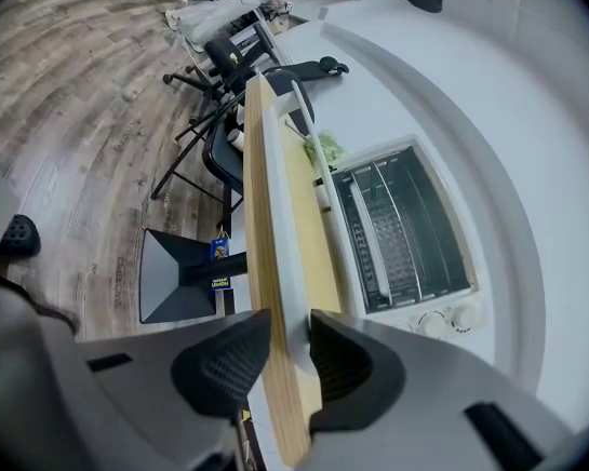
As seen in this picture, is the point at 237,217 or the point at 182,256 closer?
the point at 182,256

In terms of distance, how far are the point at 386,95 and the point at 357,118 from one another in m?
0.300

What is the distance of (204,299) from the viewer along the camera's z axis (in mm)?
747

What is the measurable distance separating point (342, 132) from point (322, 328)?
1.068m

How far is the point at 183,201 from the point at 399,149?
3.183 feet

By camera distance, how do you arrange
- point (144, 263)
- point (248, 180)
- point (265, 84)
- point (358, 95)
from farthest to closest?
point (358, 95), point (144, 263), point (265, 84), point (248, 180)

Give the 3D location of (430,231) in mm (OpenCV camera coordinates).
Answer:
(323, -7, 326)

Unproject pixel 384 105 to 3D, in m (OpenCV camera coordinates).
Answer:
(0.573, -0.816, 0.790)

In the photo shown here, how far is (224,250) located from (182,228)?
25.5cm

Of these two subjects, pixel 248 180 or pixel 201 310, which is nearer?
pixel 248 180

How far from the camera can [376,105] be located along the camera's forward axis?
812mm

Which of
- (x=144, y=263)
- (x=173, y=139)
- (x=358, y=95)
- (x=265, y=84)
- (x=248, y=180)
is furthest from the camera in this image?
(x=358, y=95)

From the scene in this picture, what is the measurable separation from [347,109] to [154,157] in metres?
1.191

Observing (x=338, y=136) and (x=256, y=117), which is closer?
(x=256, y=117)

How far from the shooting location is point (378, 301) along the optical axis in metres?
0.308

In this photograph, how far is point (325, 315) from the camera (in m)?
0.099

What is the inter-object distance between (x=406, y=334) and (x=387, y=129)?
106.2 cm

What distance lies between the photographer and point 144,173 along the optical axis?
0.587 m

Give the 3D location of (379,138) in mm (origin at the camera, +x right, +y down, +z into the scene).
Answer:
(475, -530, 766)

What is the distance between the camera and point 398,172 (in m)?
0.392

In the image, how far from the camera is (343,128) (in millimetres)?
873

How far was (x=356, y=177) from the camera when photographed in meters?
0.409

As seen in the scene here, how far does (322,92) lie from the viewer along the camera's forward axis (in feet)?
3.330
